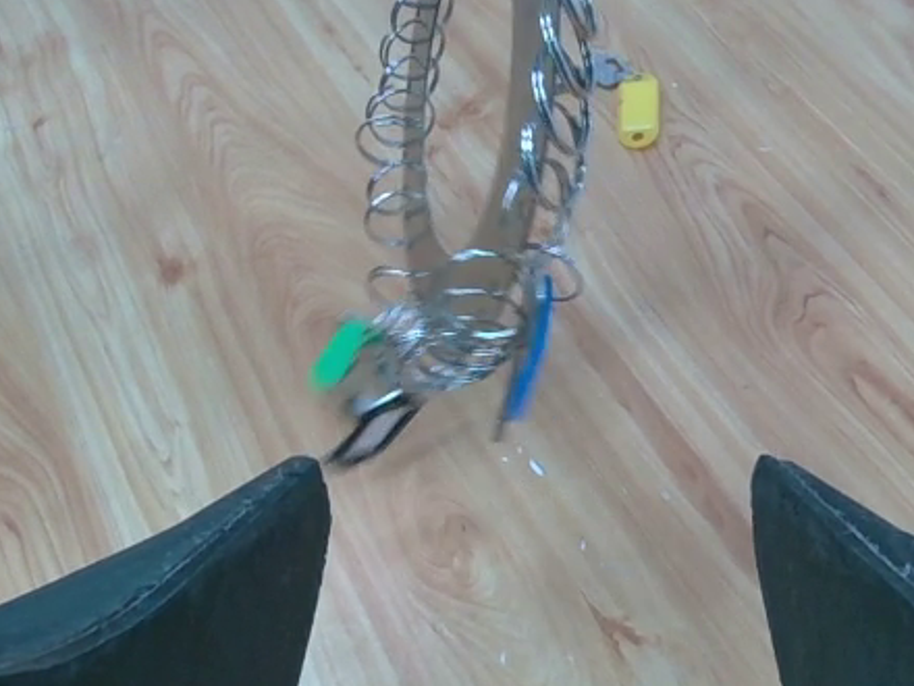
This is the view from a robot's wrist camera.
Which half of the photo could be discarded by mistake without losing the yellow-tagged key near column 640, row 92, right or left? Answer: Left
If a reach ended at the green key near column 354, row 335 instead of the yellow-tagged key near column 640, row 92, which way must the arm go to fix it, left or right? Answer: Right
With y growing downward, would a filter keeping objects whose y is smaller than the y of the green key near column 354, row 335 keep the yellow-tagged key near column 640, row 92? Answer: Yes
